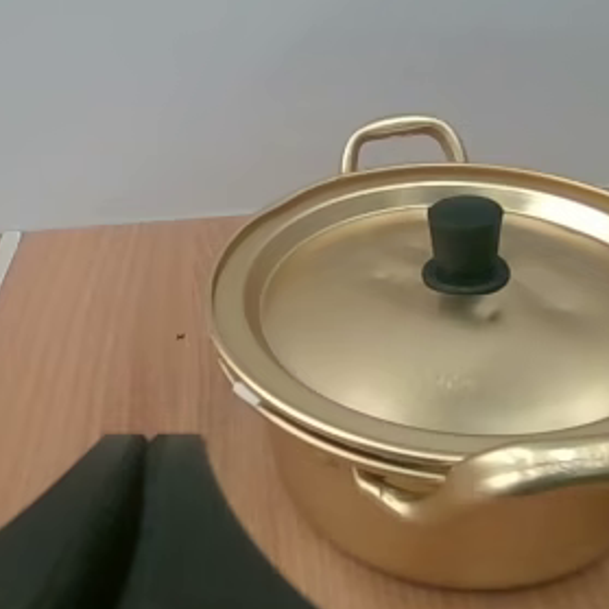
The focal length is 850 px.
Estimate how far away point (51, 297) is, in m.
0.44
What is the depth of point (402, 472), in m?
0.22
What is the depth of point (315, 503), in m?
0.27
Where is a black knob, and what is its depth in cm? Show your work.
Position in the image: (470, 243)
Edge pixels: (466, 195), (466, 295)
Span in pixels = 295 − 195 = 100 px
Physical span ≈ 3.2 cm
Depth = focal length × physical span ÷ span in pixels = 850 × 3.2 ÷ 100 = 27.2 cm
